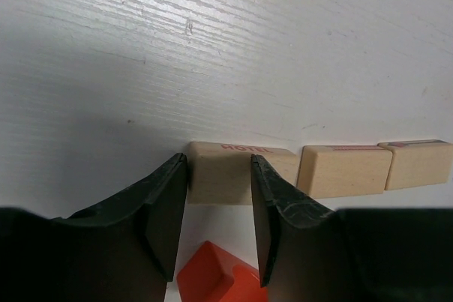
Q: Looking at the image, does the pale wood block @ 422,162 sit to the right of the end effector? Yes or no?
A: Yes.
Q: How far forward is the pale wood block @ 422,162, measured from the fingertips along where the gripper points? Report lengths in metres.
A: 0.026 metres.
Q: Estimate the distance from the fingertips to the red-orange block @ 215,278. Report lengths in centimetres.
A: 6.0 centimetres.
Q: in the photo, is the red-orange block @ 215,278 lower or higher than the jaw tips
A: Lower.
